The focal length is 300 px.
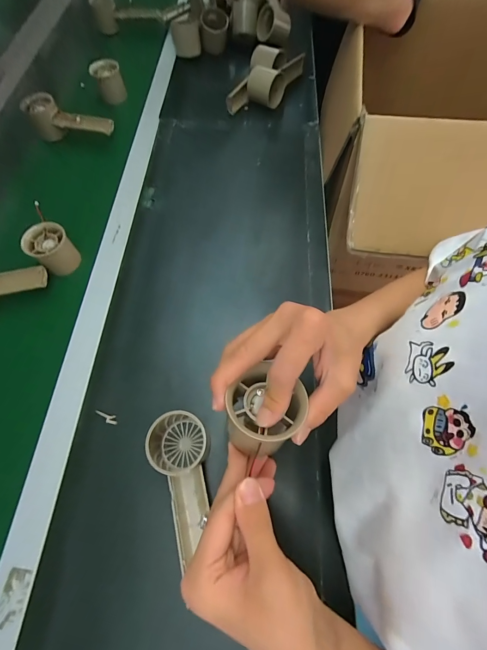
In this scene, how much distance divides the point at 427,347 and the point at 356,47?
587 millimetres

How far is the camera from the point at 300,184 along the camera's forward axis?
20.08 inches

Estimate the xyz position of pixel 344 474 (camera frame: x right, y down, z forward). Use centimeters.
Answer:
(8.0, 11.7, 23.5)

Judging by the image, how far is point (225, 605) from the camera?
16.6 cm

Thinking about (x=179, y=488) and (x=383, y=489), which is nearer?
(x=383, y=489)

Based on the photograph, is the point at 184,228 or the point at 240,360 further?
the point at 184,228

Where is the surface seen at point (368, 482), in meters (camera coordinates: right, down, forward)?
(0.086, 0.109, 0.208)

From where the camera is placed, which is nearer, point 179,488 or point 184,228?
point 179,488

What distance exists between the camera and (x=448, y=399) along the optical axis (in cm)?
17.9

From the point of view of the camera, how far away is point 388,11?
0.458 m

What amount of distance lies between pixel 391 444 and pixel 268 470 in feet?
0.298

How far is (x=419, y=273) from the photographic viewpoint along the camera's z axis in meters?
0.337

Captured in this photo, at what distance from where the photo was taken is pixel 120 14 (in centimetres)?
70.2

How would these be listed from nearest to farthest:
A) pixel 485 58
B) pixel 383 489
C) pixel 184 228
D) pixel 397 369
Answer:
pixel 383 489 → pixel 397 369 → pixel 184 228 → pixel 485 58

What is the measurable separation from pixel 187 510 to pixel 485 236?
1.185 feet

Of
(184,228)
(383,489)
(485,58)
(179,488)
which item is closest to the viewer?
(383,489)

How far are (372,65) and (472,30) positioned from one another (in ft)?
0.537

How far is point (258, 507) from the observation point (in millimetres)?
188

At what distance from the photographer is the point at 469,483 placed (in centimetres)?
15.1

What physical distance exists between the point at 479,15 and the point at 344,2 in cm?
25.6

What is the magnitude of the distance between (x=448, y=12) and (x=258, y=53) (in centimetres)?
32.9

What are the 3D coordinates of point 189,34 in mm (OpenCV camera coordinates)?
(-113, -608, 628)

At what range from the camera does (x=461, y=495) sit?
15.2 cm
